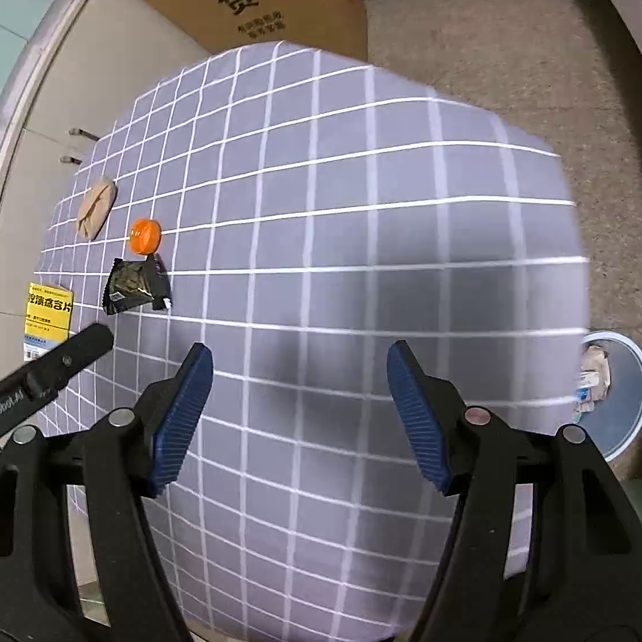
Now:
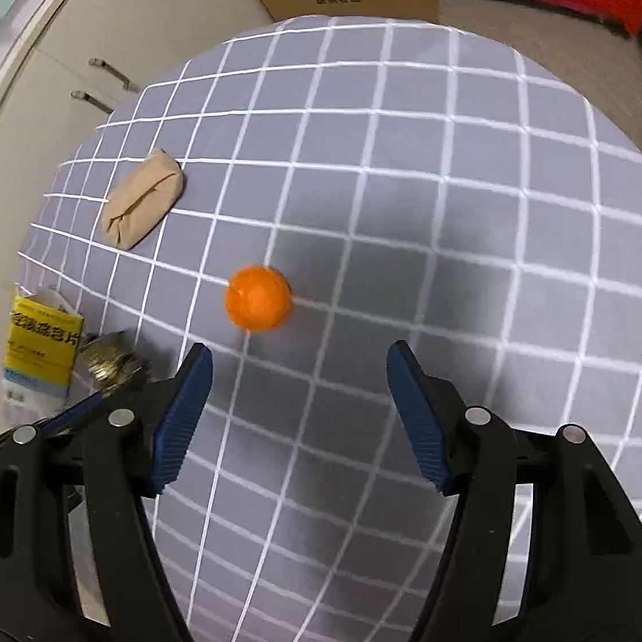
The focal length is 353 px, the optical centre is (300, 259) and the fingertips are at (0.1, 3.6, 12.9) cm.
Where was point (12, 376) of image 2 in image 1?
[29, 340]
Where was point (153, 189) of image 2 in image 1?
[99, 198]
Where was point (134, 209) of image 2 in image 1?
[91, 213]
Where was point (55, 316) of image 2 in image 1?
[55, 293]
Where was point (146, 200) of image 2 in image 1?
[96, 206]
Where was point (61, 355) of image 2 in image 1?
[61, 320]
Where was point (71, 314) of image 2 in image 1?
[65, 291]
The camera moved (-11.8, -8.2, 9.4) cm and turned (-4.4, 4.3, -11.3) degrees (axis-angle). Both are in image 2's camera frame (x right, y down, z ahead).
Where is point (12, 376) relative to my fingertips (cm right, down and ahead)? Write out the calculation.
Same point in image 1: (29, 340)
Lens distortion: too large to triangulate
Estimated depth ≈ 18.1 cm
Right of the camera ≈ -21.0 cm
Down from the camera ≈ 8.5 cm
Offset = (right, down, depth) - fingertips = (-21.0, 8.5, 18.1) - (0.1, 3.6, 12.9) = (-21.1, 4.9, 5.2) cm
Would closing now pinch that exact spot? no
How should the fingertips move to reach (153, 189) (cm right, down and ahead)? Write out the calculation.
Same point in image 1: (99, 198)
Lens distortion: too large to triangulate
Estimated depth ≈ 19.1 cm
Right of the camera ≈ -8.6 cm
Down from the camera ≈ -4.1 cm
Offset = (right, down, depth) - fingertips = (-8.6, -4.1, 19.1) - (0.1, 3.6, 12.9) = (-8.7, -7.7, 6.2) cm
Would closing now pinch that exact spot? no
